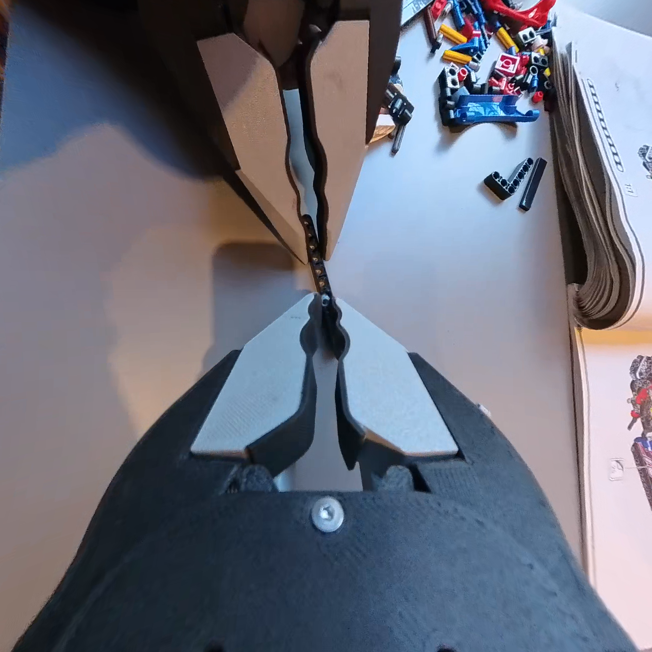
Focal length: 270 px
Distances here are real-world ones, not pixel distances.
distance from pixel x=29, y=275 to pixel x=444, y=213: 25 cm
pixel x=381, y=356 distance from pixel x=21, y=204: 20 cm
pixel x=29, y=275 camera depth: 14 cm
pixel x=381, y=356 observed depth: 9 cm
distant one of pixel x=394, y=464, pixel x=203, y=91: pixel x=203, y=91
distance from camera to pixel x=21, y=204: 14 cm
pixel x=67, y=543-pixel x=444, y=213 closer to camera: pixel x=67, y=543
